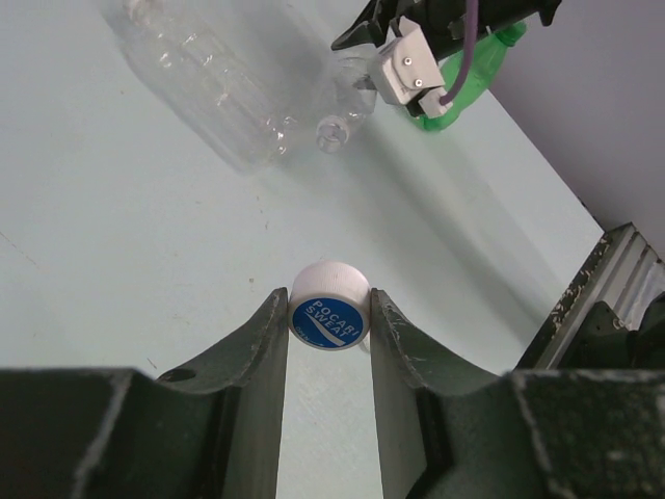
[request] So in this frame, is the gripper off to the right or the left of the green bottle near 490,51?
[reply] left
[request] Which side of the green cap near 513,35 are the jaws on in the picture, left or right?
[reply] left
